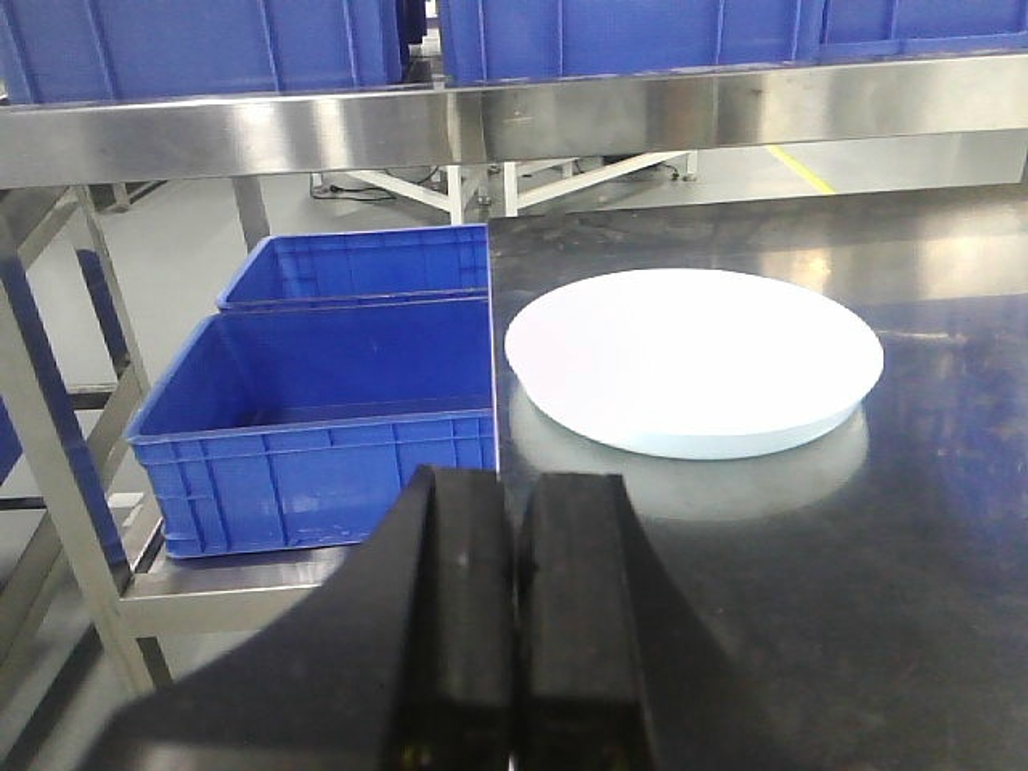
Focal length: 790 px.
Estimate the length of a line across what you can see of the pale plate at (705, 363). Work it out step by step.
True span ≈ 16.9 cm
Endpoints: (511, 363), (882, 363)
Apparent span = 882 − 511 = 371 px
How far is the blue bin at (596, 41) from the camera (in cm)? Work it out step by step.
True span ≈ 31.3 cm
Endpoints: (444, 41), (818, 41)
Apparent span = 818 − 444 = 374 px
Depth = focal length × true span ÷ apparent span = 790 × 31.3 ÷ 374 = 66.1 cm
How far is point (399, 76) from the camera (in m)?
0.677
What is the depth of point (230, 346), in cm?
117.1
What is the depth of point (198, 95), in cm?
65.4
